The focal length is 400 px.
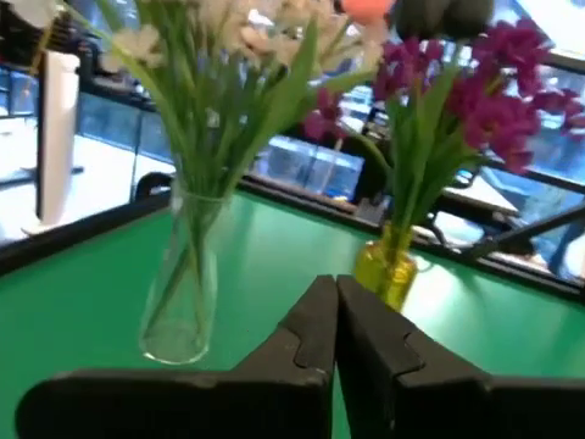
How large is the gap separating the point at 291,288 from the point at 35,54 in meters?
2.35

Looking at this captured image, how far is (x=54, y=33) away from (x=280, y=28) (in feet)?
7.54

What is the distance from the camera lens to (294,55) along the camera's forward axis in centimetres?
25.9

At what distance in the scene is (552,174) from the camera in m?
3.23

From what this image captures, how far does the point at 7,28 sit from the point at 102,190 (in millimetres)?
1172

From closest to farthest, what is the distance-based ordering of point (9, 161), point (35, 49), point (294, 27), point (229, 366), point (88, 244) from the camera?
point (294, 27)
point (229, 366)
point (88, 244)
point (35, 49)
point (9, 161)

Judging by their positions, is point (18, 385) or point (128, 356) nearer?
point (18, 385)

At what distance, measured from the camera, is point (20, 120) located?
3.58 m

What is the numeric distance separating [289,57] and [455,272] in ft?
1.86

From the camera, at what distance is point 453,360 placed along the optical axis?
0.06 meters

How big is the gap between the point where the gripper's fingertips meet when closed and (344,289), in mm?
18

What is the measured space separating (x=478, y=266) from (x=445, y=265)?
0.07 metres

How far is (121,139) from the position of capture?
12.069 ft

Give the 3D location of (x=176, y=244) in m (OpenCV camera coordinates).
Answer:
(-0.098, 0.021, 0.331)

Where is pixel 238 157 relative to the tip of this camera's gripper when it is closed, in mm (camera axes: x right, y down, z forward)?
(-50, -65, 181)

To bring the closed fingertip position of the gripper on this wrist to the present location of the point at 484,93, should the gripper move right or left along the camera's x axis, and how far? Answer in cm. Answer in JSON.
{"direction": "right", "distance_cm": 13.6}

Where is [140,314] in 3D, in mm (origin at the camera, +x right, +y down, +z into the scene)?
(-147, 92, 380)

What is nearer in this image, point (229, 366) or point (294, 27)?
point (294, 27)

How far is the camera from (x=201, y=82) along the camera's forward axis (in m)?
0.26

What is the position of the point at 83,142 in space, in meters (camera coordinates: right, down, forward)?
(-2.027, -0.750, 3.803)

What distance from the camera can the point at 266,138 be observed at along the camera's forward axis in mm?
285

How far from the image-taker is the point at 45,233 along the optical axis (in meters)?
0.43

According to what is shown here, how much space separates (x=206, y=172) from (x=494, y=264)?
2.120 feet

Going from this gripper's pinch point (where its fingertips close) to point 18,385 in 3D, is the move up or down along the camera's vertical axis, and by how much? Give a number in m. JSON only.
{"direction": "down", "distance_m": 0.097}

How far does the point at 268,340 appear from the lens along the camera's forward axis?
0.07m

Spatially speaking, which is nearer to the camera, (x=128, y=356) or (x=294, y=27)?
(x=294, y=27)

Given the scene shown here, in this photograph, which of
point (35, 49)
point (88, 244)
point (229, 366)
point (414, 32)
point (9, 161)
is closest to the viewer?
point (414, 32)
